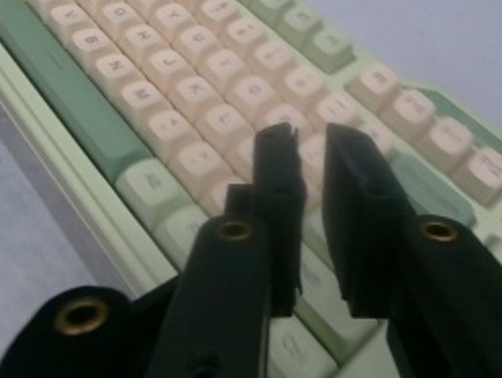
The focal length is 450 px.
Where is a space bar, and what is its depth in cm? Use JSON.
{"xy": [107, 137], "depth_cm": 15.9}
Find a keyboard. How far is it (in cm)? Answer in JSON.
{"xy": [147, 52], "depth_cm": 18.8}
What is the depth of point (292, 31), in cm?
20.3
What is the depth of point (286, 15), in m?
0.206
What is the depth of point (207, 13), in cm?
20.4
